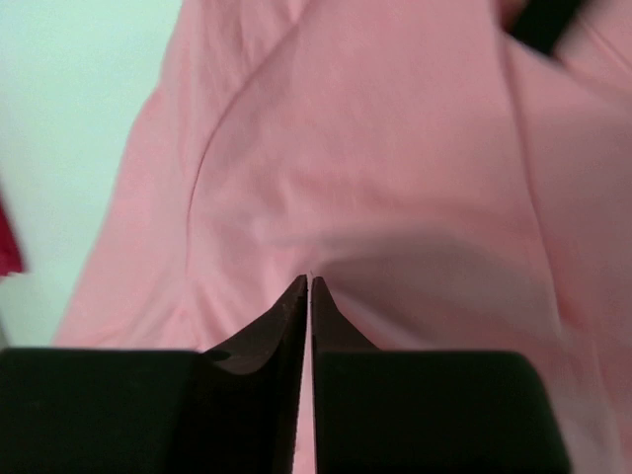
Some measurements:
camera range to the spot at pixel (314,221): 153 mm.
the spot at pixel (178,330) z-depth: 238 mm.
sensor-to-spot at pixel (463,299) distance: 132 mm.
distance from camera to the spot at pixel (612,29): 91 mm.
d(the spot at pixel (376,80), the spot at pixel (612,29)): 62 mm.
